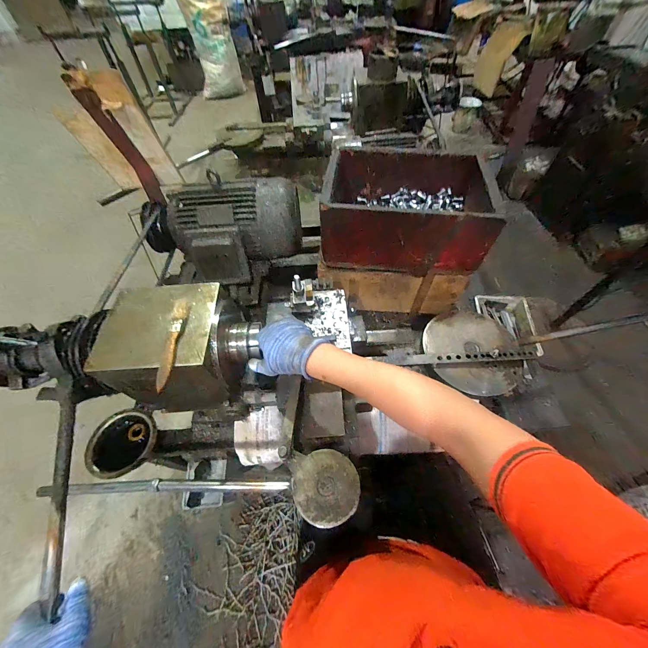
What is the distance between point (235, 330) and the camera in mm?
475

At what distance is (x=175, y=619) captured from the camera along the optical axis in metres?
1.005

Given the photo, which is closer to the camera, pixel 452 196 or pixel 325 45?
pixel 452 196

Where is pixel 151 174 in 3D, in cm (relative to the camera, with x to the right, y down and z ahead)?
(-49.3, -42.9, 80.4)

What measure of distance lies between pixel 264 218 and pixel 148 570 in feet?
4.498

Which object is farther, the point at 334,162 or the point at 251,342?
the point at 334,162

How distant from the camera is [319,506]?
407 mm

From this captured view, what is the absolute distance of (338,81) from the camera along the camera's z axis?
225.0 cm

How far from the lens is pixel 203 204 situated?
2.114 feet

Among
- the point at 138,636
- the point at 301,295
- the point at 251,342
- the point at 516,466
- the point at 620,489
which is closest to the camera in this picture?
the point at 516,466

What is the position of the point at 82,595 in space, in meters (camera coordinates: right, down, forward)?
(-0.290, 0.327, 0.337)

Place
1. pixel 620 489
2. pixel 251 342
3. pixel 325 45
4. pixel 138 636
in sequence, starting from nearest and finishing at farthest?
pixel 251 342 → pixel 620 489 → pixel 138 636 → pixel 325 45

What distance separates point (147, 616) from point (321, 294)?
134.9 centimetres

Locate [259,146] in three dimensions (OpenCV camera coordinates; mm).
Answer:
(-270, -744, 1174)

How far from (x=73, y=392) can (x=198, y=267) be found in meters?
0.340

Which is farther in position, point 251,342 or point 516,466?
point 251,342

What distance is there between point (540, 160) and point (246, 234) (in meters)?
2.577

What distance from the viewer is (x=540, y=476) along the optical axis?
0.239 metres

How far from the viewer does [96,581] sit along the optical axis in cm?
103.1

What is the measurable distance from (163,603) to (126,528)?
1.046ft

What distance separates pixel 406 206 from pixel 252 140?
842 millimetres

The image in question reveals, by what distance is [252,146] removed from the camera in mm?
1173

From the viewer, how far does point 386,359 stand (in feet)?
1.806
